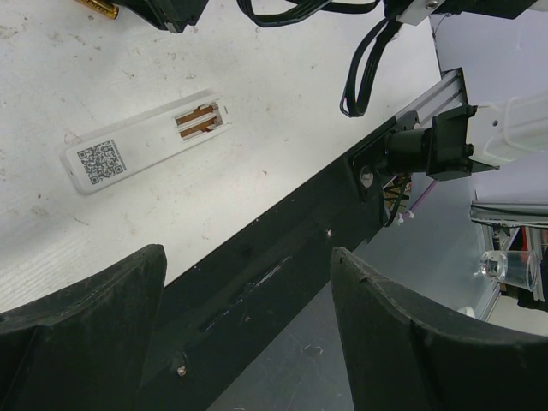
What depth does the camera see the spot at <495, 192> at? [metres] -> 0.805 m
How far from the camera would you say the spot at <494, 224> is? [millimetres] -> 896 mm
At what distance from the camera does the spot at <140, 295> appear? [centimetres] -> 11.7 cm
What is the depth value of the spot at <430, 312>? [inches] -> 3.2 in
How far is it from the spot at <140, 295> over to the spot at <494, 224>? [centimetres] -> 96.3 cm
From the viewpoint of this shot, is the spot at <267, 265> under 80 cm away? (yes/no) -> yes
